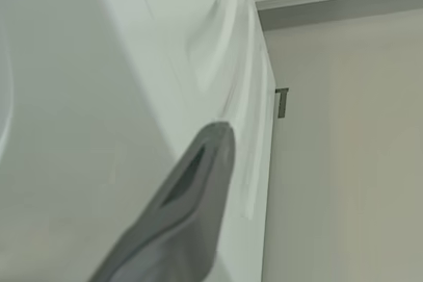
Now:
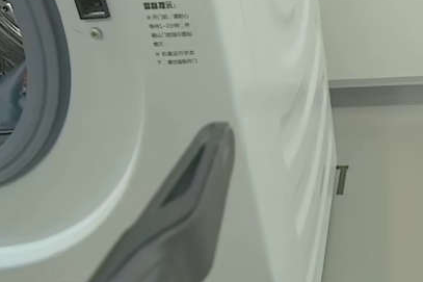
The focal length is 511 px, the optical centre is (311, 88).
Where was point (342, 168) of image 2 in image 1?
[282, 90]
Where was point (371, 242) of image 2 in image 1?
[316, 161]
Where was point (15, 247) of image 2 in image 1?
out of view
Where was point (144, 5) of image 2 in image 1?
out of view
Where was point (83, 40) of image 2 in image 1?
out of view
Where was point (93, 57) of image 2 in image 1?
out of view
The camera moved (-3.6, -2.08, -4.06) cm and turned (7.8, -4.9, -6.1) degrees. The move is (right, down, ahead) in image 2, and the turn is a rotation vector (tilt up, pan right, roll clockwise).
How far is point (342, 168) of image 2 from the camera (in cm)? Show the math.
Same point in image 1: (282, 90)
Lens distortion: small
Corrected for the turn = (282, 90) rotated by (-7.8, 4.9, 6.1) degrees = (322, 159)
Disparity in x = 322 - 342 = -20 px
Pixels from centre = 322 - 311 = 11 px
Depth = (focal length * move right - pixels from centre * move ahead) / disparity = (511 * (-3.6) - 11 * (-4.06)) / (-20) = (-1839.6 - (-44.66)) / (-20) = -1794.94 / (-20) = 89.7 cm
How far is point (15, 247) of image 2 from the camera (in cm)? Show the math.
Same point in image 1: out of view, so can't triangulate
Depth by eye ~ 46.9 cm
